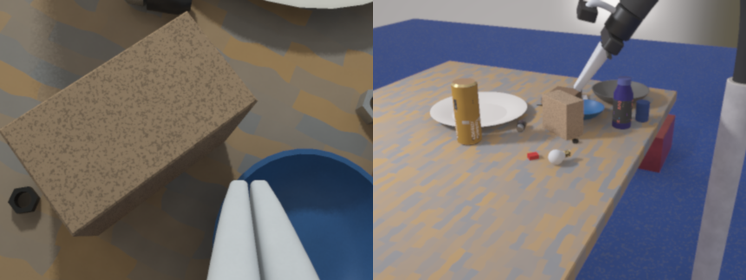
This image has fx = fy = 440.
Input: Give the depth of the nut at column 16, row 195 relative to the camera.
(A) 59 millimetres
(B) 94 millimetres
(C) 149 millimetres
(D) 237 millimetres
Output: D
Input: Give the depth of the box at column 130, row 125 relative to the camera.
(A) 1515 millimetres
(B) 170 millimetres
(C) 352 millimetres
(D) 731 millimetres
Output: B
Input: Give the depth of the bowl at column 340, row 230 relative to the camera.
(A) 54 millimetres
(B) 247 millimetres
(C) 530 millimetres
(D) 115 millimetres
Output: B
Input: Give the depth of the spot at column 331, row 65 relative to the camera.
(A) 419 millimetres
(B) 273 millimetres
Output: B
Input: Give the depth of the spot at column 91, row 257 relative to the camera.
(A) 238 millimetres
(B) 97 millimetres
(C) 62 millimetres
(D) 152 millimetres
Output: A
